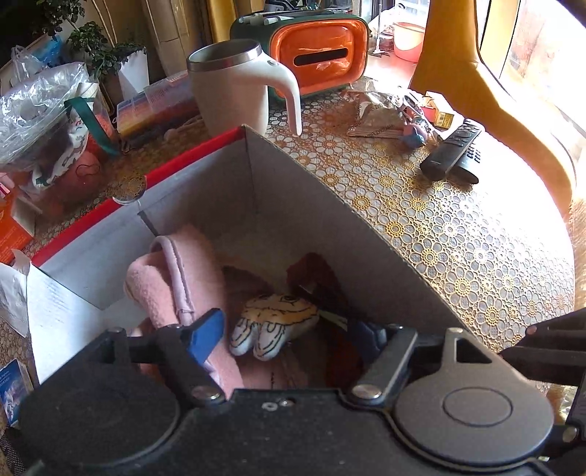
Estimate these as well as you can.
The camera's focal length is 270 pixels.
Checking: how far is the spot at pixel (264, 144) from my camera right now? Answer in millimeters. The depth is 177mm.
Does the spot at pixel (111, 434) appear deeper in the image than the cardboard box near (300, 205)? no
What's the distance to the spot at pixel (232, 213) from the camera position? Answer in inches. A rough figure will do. It's 9in away.
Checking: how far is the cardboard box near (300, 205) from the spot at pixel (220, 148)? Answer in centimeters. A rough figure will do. Estimated: 7cm.
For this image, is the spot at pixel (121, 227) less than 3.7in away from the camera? no
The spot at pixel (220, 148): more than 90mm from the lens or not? yes
